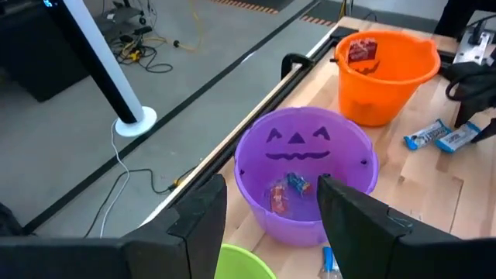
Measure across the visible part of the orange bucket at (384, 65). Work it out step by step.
Physical size ≈ 17.1 cm
Edge pixels: (380, 30), (395, 116)
Size in the image = √((395 − 380)² + (116 − 30)²) = 87 px
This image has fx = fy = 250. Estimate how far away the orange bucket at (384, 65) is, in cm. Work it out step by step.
Distance from the camera = focal length × physical size ÷ size in the image = 250 × 17.1 ÷ 87 = 49.1 cm
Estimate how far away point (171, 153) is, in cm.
160.4
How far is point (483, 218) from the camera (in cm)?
37.1
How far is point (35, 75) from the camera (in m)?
1.971
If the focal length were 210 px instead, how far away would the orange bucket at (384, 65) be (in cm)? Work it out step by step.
Distance from the camera = focal length × physical size ÷ size in the image = 210 × 17.1 ÷ 87 = 41.3 cm
